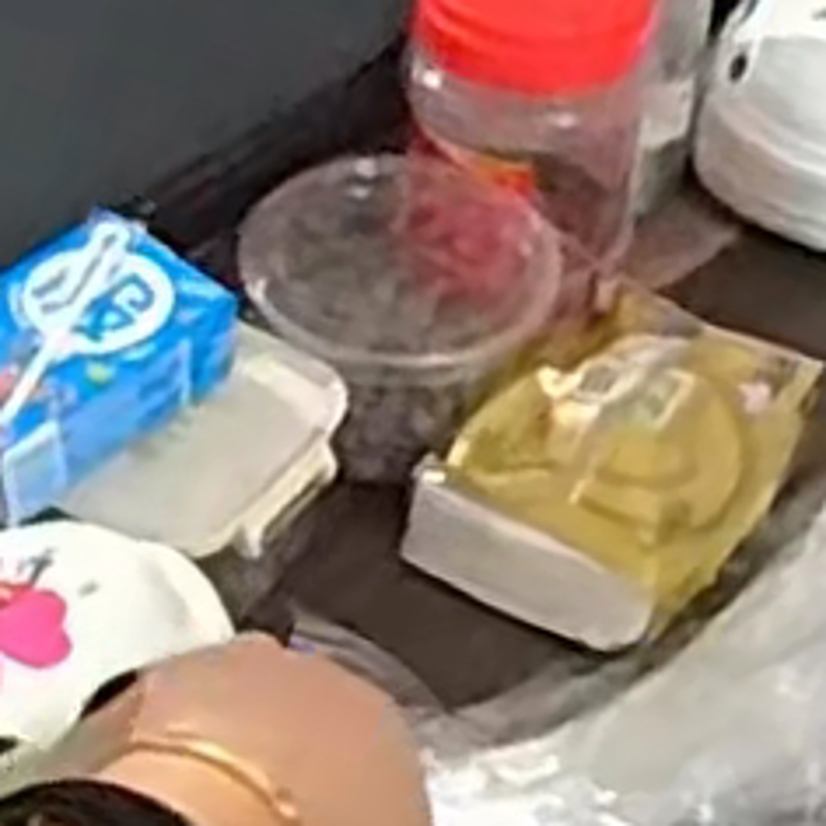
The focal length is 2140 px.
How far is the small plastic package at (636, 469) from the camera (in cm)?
76.4
